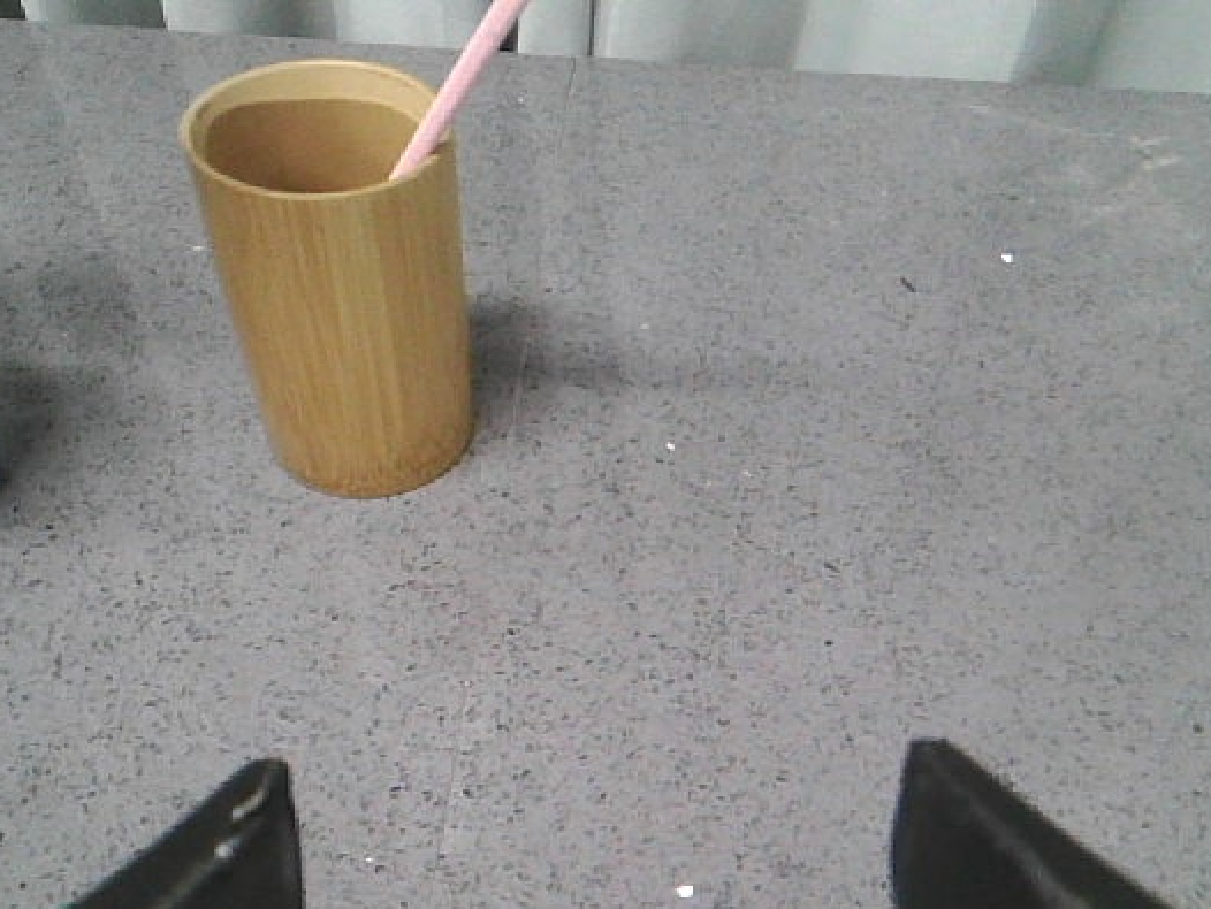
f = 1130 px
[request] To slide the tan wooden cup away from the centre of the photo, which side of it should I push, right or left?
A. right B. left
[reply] A. right
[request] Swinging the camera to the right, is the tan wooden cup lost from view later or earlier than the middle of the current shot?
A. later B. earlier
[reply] B. earlier
